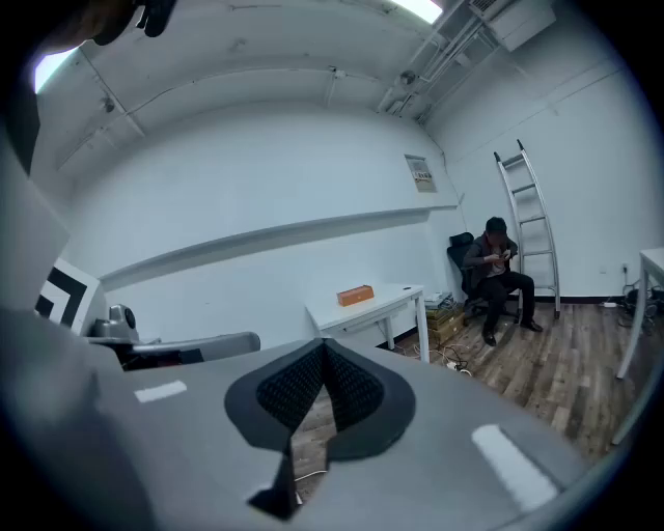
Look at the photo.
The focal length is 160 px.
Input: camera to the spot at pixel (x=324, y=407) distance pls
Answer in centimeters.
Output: 102.6 centimeters.
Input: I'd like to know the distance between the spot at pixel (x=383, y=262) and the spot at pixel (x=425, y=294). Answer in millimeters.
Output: 777 millimeters.
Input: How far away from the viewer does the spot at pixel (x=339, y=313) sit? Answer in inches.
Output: 38.3 inches.
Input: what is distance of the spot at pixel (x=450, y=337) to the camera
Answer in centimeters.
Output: 143.3 centimeters.
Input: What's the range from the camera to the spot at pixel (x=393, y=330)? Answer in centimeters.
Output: 163.4 centimeters.
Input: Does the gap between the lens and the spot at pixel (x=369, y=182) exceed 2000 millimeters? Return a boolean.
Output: False
